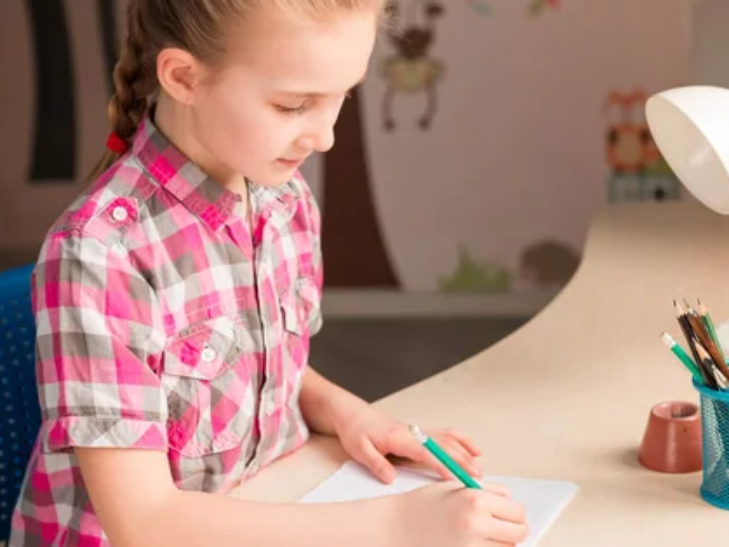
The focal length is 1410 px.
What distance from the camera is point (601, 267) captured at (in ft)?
6.07

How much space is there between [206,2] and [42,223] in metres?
2.82

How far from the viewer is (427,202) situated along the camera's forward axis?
3531mm

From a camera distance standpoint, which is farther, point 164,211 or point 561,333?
point 561,333

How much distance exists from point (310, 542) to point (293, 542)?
0.04 ft

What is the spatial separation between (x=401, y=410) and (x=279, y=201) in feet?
0.80

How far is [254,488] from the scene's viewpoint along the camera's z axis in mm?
1272

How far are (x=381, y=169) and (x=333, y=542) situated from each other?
245 centimetres

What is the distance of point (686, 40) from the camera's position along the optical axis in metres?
3.29

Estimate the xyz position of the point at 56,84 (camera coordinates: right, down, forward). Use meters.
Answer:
(-0.80, -0.49, 3.71)

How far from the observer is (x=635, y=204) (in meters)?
2.14

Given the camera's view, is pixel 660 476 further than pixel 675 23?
No

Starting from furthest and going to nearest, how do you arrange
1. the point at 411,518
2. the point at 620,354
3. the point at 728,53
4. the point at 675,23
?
the point at 675,23 → the point at 728,53 → the point at 620,354 → the point at 411,518

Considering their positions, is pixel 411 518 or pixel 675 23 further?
pixel 675 23

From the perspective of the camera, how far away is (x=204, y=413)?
4.16ft

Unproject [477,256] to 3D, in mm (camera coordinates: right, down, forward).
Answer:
(286, -42, 3557)

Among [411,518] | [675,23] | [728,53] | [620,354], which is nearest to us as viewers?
[411,518]

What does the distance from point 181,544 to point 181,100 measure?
37 centimetres

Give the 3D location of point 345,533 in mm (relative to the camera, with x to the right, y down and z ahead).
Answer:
(-15, 206, 1117)

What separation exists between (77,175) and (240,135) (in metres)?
2.70

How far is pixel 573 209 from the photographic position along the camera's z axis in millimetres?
3484

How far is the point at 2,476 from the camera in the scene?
4.80 ft

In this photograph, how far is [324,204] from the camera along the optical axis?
3539 mm
